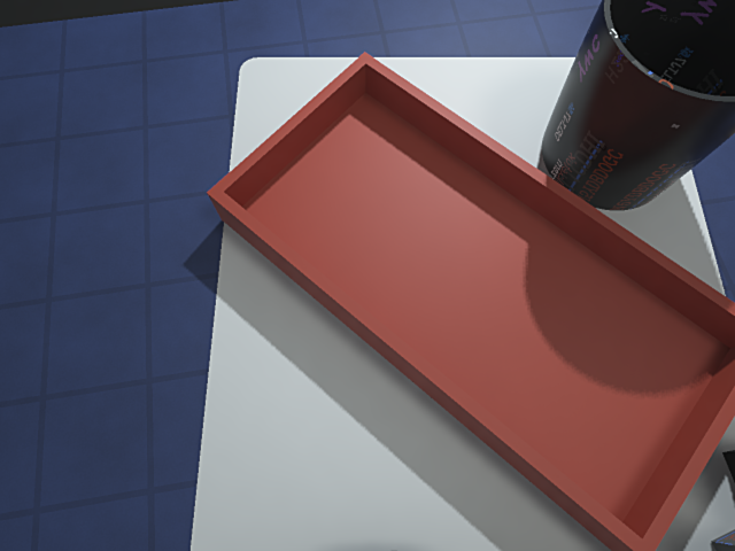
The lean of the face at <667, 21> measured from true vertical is 2°.
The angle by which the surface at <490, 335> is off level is 0°.
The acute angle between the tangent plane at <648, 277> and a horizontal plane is 90°.
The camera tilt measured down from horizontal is 69°.
